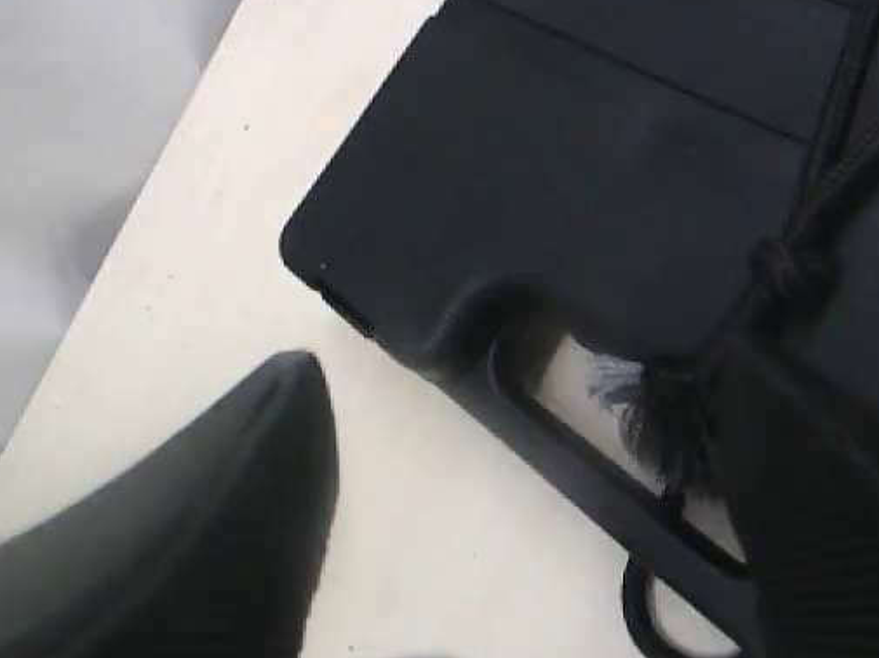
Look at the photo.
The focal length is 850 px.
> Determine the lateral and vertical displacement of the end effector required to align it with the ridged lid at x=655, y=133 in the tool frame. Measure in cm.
right by 3.7, up by 1.1
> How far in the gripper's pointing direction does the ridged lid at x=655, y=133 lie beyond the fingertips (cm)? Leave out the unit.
12.7
